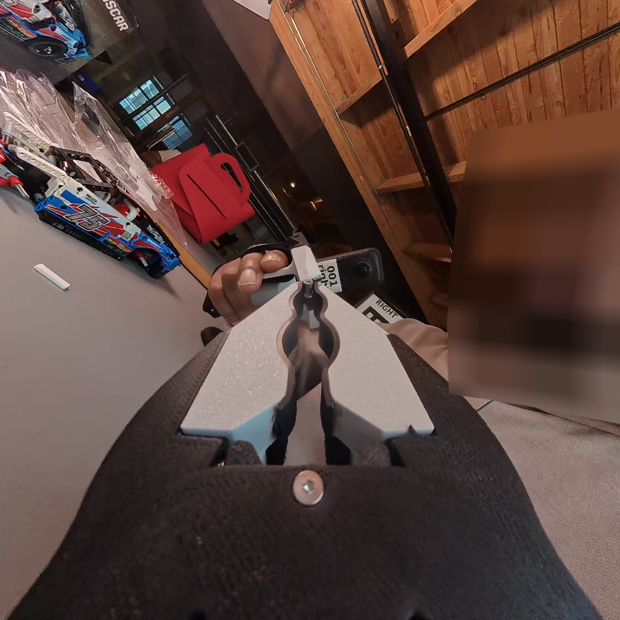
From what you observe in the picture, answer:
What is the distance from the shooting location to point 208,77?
4234mm

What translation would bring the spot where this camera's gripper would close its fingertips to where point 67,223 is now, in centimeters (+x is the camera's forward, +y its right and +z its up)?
(12.9, -26.3, 7.9)

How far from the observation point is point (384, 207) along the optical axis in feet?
14.52

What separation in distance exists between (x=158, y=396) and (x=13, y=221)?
0.927 feet

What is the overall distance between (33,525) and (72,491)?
1.9cm

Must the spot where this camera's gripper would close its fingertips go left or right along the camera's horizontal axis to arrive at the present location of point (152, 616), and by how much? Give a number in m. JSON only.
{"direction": "left", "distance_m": 0.022}

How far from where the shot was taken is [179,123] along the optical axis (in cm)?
463.0

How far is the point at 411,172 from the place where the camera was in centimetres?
373.4

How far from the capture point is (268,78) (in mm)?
3694

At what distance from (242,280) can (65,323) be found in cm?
13.5

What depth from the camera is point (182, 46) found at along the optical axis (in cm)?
399.6

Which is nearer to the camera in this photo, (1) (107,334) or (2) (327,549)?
(2) (327,549)

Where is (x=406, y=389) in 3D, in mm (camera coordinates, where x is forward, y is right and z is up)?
(75, 28, -23)

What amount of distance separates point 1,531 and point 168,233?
616 millimetres

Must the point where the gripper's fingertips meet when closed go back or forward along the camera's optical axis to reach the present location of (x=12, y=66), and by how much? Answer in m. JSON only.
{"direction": "forward", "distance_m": 0.259}

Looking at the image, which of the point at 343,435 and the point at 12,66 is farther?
the point at 12,66

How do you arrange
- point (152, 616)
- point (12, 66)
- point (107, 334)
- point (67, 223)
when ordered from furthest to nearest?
point (12, 66)
point (67, 223)
point (107, 334)
point (152, 616)

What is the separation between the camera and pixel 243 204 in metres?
1.03

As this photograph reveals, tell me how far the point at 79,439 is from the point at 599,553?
0.33 metres

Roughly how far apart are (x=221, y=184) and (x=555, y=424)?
3.545ft

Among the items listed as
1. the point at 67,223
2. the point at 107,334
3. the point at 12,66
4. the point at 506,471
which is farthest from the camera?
the point at 12,66

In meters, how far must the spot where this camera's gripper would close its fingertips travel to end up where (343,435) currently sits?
0.10

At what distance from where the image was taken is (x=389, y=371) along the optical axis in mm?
81

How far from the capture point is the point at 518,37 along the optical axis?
195.7 cm

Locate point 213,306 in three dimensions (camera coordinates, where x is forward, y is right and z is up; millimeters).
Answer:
(256, -95, 4)

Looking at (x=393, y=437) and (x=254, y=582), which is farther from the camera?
(x=393, y=437)

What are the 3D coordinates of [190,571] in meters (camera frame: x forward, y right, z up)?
(0.040, -0.019, -0.041)
